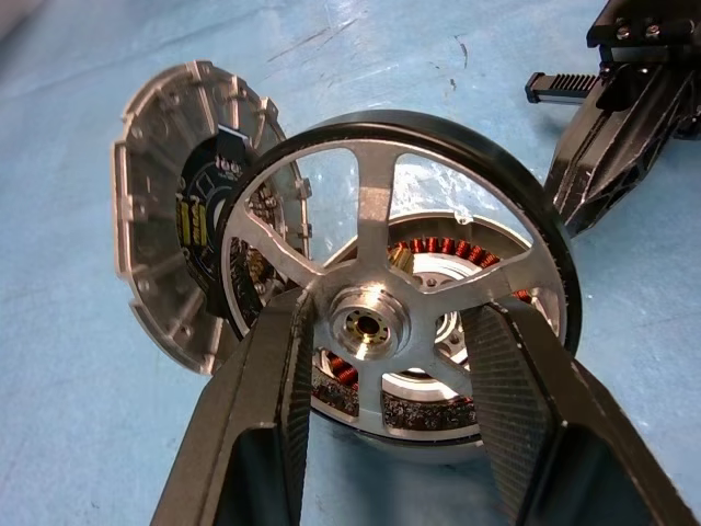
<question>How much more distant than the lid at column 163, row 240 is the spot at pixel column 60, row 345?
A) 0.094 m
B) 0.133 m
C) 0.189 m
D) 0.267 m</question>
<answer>B</answer>
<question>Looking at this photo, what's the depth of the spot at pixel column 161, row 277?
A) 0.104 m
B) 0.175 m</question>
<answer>A</answer>
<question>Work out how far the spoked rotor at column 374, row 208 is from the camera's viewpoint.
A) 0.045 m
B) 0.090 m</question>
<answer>B</answer>
